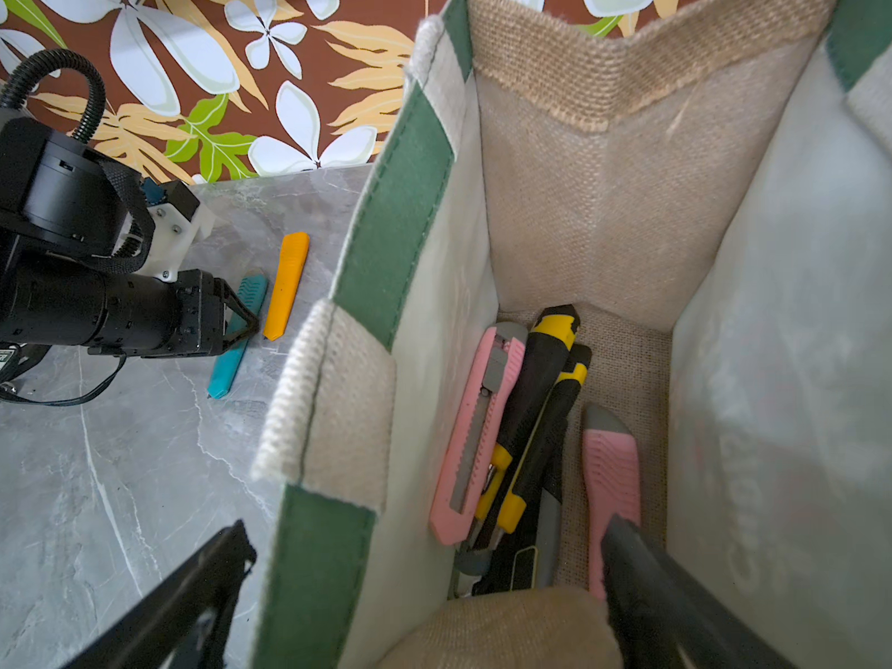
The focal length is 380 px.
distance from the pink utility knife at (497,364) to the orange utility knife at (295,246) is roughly 30 cm
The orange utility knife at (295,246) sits 45 cm from the camera.
